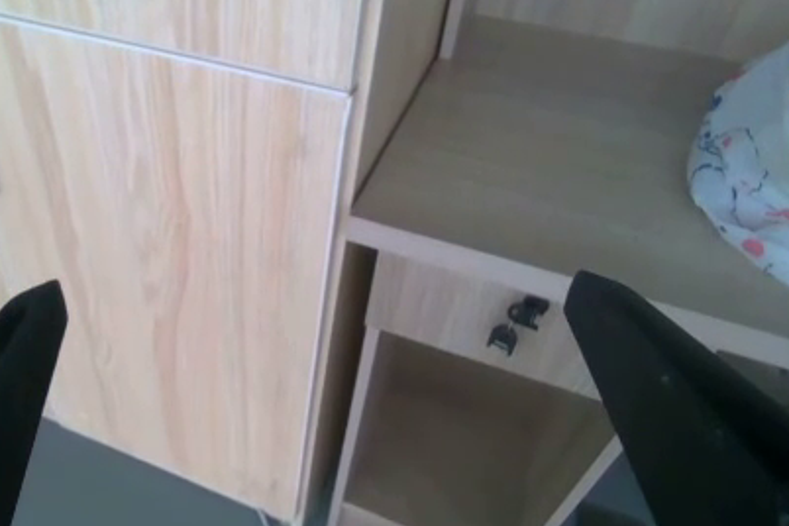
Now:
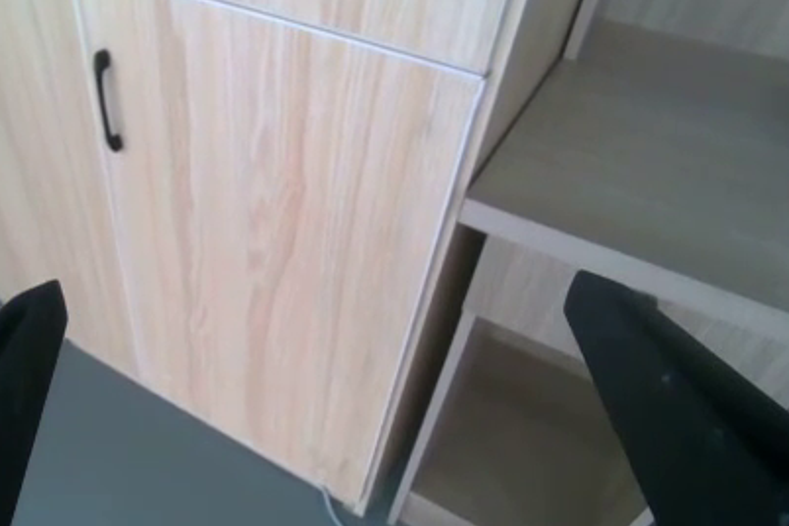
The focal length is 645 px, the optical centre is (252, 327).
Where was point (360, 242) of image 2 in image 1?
[253, 267]
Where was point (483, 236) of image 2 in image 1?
[374, 252]
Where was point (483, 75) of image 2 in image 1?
[349, 91]
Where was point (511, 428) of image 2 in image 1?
[436, 424]
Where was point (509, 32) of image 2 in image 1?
[369, 46]
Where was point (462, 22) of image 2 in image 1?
[320, 40]
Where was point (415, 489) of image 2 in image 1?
[348, 500]
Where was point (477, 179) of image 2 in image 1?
[361, 194]
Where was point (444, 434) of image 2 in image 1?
[372, 439]
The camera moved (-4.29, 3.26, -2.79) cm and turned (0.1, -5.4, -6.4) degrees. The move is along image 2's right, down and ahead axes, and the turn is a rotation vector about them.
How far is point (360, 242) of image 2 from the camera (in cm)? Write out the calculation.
In image 1: (253, 267)
Lens distortion: small
Without the rotation = (253, 267) rotated by (-0.1, 5.4, 6.4) degrees = (321, 272)
Shift in x = 321 - 360 = -39 px
Pixels from centre = 321 - 252 = 69 px
Depth = (focal length · move right - pixels from centre · move ahead) / shift = (645 · (-4.29) - 69 · (-2.79)) / (-39) = (-2767.05 - (-192.51)) / (-39) = -2574.54 / (-39) = 66.0 cm
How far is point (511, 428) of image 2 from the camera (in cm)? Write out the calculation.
In image 1: (436, 424)
Lens distortion: small
Without the rotation = (436, 424) rotated by (-0.1, 5.4, 6.4) degrees = (491, 452)
Shift in y = 452 - 428 = 24 px
Pixels from centre = 452 - 327 = 125 px
Depth = (focal length · move down - pixels from centre · move ahead) / shift = (645 · 3.26 - 125 · (-2.79)) / 24 = (2102.7 - (-348.75)) / 24 = 2451.45 / 24 = 102.1 cm
